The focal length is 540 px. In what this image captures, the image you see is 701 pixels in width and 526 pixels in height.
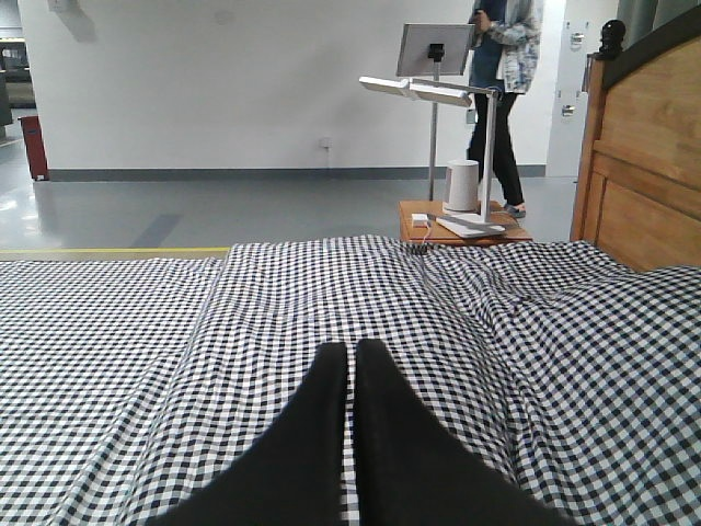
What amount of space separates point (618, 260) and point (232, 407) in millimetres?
1055

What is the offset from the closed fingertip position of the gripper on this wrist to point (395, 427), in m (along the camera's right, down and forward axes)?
(0.007, -0.003, -0.040)

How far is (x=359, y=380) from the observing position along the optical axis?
10.1 centimetres

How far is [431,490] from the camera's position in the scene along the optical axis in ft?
0.211

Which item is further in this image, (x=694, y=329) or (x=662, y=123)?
(x=662, y=123)

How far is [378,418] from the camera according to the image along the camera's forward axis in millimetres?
84

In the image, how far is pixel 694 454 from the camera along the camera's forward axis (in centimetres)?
63.2

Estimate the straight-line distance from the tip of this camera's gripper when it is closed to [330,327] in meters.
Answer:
0.879

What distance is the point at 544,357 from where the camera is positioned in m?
0.901

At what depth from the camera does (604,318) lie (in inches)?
34.82

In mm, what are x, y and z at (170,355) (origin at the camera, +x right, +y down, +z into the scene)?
(-346, 209, 1043)

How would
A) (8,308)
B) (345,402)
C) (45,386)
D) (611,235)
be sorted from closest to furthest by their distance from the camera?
(345,402) → (45,386) → (8,308) → (611,235)

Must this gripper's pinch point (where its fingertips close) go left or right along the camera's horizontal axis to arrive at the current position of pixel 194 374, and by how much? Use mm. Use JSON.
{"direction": "left", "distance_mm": 250}

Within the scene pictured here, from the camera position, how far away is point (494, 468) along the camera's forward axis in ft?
2.153

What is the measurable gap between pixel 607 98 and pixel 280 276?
943 millimetres

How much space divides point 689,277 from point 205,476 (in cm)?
77.0

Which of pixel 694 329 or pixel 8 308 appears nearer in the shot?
pixel 694 329

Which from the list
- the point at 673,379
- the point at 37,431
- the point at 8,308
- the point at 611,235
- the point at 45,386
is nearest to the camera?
the point at 673,379

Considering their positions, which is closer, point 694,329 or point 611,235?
point 694,329

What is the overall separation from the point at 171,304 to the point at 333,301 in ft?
1.388

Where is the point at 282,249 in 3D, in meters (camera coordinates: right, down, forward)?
(-0.181, 0.006, 1.422)

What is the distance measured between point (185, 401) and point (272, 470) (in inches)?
30.90

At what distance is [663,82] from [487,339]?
656 millimetres

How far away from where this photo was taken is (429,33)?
7.063 feet

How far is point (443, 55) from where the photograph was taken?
86.06 inches

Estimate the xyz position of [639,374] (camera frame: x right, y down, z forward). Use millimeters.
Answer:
(401, 177, 760)

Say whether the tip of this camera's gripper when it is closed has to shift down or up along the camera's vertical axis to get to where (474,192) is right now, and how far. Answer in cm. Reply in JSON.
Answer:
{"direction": "up", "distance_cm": 22.6}
